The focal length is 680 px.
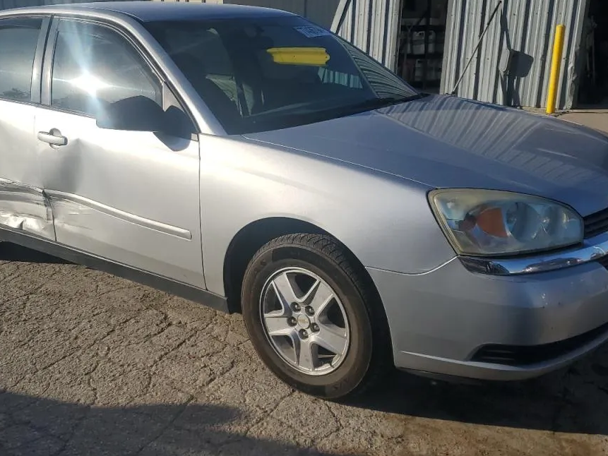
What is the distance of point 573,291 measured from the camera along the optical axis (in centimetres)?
252

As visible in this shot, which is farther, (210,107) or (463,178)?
(210,107)

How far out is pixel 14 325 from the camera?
146 inches

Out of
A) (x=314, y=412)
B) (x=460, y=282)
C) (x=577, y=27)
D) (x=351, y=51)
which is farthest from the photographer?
(x=577, y=27)

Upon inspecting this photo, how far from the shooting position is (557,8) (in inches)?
387

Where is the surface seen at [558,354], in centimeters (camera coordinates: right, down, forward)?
(95, 47, 263)

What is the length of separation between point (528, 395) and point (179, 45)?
238cm

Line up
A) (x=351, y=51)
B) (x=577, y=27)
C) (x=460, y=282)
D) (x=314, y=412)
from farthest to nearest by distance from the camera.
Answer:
(x=577, y=27), (x=351, y=51), (x=314, y=412), (x=460, y=282)

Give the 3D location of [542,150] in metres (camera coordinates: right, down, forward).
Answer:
(1.07, -0.35, 3.11)

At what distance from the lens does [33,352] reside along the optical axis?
11.2 feet

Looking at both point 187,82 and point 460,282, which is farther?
point 187,82

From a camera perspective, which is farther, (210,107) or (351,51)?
(351,51)

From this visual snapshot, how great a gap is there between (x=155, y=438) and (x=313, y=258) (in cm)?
98

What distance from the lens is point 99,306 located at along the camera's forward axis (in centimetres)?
394

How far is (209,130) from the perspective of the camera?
3.09m

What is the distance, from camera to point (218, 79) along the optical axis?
11.1 ft

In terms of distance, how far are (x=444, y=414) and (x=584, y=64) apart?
9.27 metres

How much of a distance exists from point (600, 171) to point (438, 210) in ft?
3.06

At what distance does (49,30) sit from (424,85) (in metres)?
10.2

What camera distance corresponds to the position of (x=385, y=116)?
11.2 feet

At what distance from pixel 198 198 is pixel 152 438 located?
1.06 m

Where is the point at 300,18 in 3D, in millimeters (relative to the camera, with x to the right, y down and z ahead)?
(-23, -1346, 4317)

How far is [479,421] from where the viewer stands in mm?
2929
